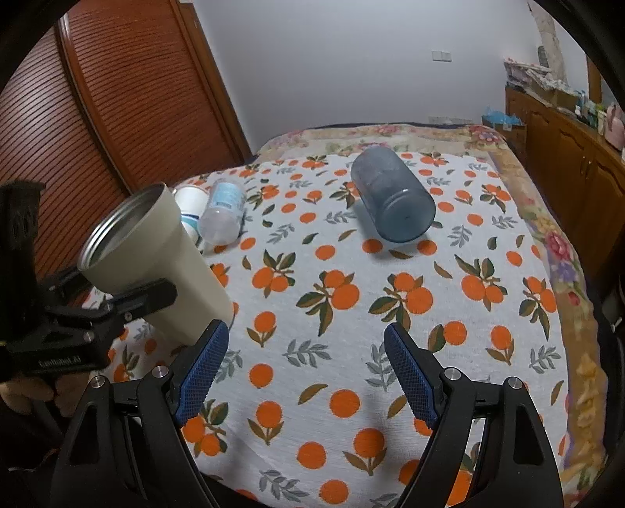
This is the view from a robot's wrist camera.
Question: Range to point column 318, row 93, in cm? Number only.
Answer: 175.2

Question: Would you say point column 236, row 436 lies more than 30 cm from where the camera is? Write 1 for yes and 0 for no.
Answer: 0

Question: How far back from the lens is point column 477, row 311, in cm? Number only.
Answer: 15.8

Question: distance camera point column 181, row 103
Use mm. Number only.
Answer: 882

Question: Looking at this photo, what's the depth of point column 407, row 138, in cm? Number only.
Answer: 100.5

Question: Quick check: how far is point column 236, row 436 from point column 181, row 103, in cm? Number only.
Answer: 129.2

